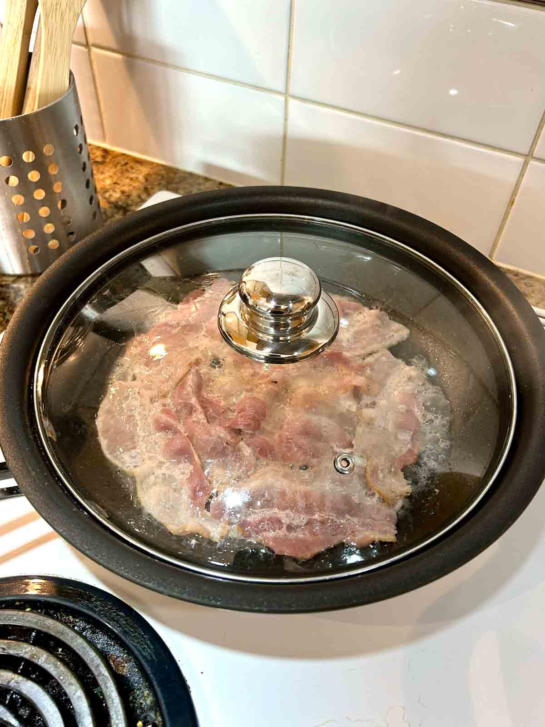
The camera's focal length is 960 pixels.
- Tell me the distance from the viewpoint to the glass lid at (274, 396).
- 56.5 centimeters
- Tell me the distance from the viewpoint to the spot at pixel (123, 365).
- 59.3 centimeters
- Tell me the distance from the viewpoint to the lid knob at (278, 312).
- 56.7 centimeters
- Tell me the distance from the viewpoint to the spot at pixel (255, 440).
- 55.3 centimeters
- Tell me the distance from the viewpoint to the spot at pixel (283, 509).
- 53.8 centimeters
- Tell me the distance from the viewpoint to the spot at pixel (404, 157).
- 71.6 centimeters
